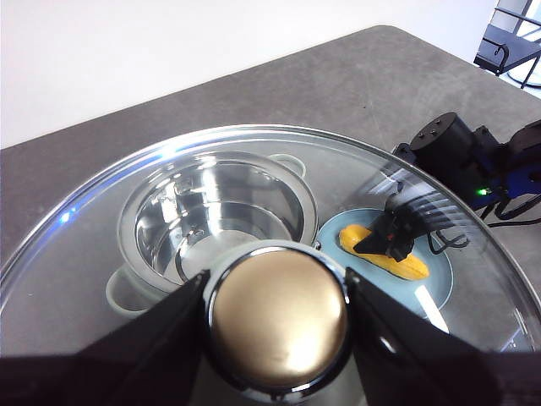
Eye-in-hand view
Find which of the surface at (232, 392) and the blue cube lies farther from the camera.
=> not in the image
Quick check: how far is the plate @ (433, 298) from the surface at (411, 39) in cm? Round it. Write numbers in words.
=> eighty-three centimetres
